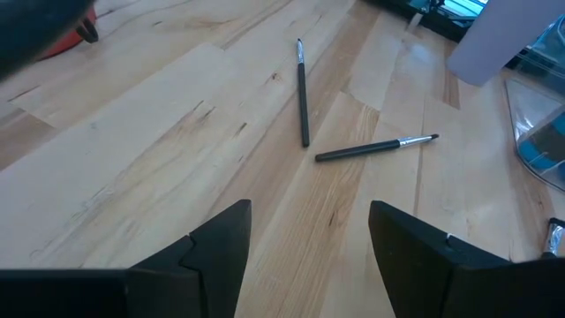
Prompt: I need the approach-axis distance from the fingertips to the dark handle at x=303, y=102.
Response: 15 centimetres

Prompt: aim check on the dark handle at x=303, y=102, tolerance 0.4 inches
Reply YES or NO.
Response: NO

